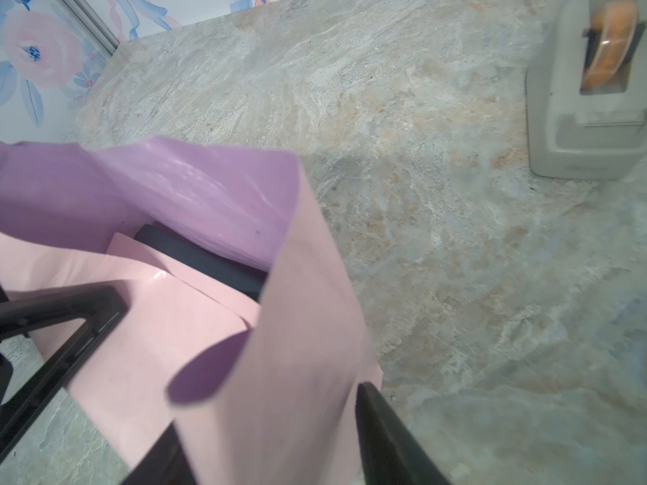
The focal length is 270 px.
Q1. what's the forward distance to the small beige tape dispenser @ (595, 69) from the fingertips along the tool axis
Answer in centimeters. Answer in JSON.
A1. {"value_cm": 14.4}

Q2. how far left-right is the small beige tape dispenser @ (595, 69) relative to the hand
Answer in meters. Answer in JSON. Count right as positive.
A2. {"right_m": 0.205}

